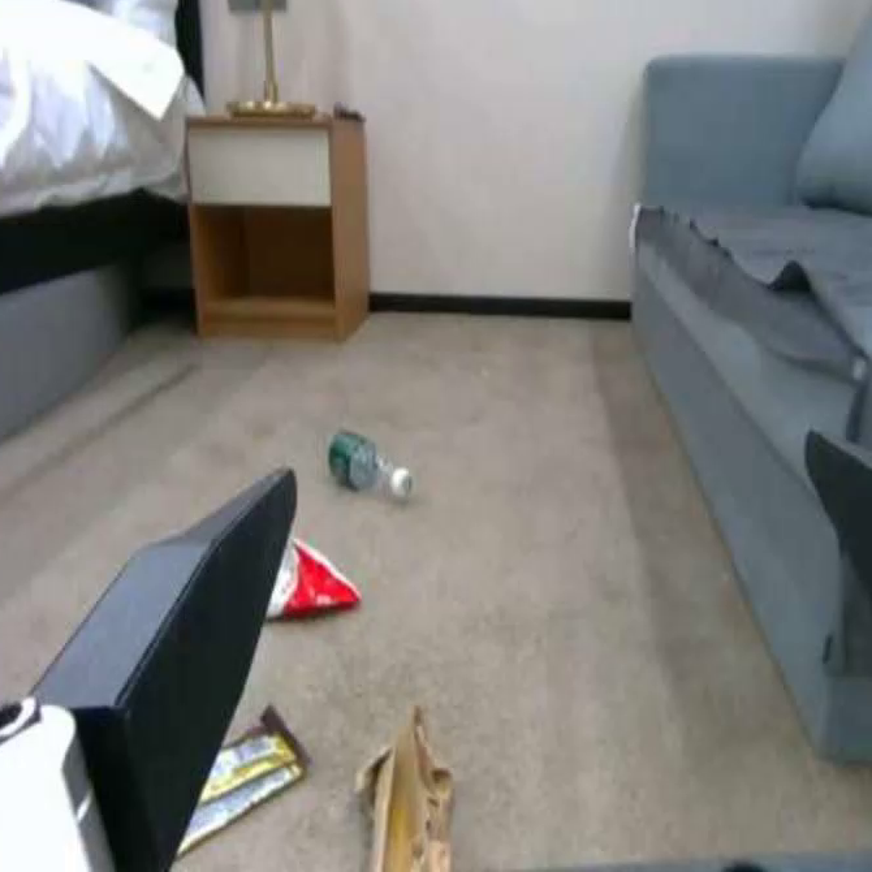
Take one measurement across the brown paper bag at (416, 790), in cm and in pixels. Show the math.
True span ~ 7.7 cm
Opposite edges: (357, 790), (452, 790)
Span in the image = 452 - 357 = 95 px
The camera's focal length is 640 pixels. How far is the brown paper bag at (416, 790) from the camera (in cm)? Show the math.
Distance from the camera = focal length * true span / span in the image = 640 * 7.7 / 95 = 51.9 cm
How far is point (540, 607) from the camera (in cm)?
76.9
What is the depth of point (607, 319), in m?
1.998
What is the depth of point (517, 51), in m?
1.844
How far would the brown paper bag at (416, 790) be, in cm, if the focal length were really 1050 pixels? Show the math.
Distance from the camera = focal length * true span / span in the image = 1050 * 7.7 / 95 = 85.1 cm
